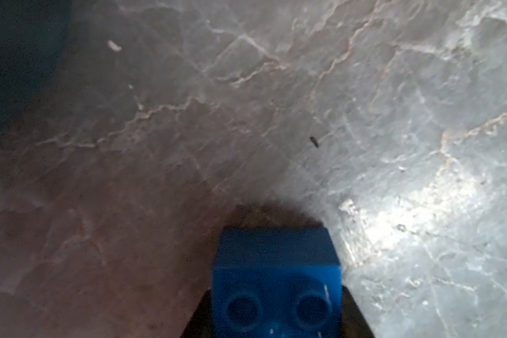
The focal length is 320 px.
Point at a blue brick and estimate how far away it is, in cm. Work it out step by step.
Position in the image: (276, 269)
Edge pixels: (212, 317), (339, 317)
Span in the image = 339 - 212 = 127 px
Physical span ≈ 3.1 cm
Depth = focal length * physical span / span in the image = 320 * 3.1 / 127 = 7.8 cm
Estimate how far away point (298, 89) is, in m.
0.09
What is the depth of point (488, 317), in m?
0.10
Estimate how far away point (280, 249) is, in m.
0.08
